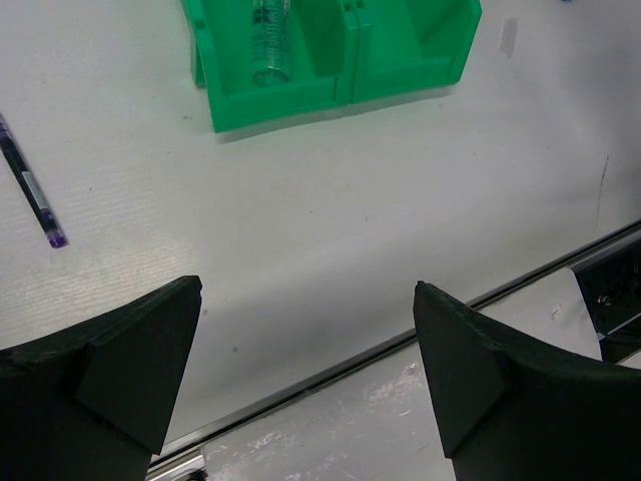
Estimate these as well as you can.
How much more forward travel do the fingers need to be level with the pen at pixel (27, 182)?
About 12.8 cm.

Tool tip moves 9.9 cm along its heading. Still short of the green tray at pixel (359, 50) afterwards?
Yep.

Estimate how far the bottle at pixel (270, 29) sits to the left or right of the gripper tips.
3.8 cm left.

sideways offset the pen at pixel (27, 182) vs gripper
20.6 cm left.

Along the approach axis only, how far from the fingertips to the bottle at pixel (270, 29)?
About 26.4 cm.

left or right for the green tray at pixel (359, 50)
Right.

